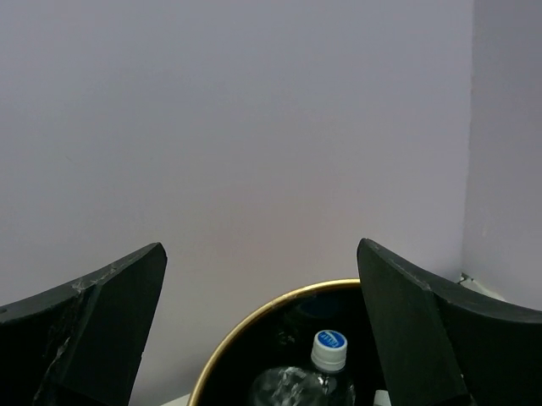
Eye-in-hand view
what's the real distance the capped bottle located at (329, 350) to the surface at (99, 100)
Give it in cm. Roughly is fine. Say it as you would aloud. Thirty-four centimetres
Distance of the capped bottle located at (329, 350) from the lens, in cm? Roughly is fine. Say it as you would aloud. Twenty-nine centimetres
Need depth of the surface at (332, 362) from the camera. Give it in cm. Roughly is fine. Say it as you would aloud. Twenty-nine centimetres
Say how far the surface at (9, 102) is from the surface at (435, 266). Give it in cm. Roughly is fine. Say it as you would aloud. Sixty-seven centimetres
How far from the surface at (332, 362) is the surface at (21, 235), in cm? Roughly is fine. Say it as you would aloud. Thirty-seven centimetres
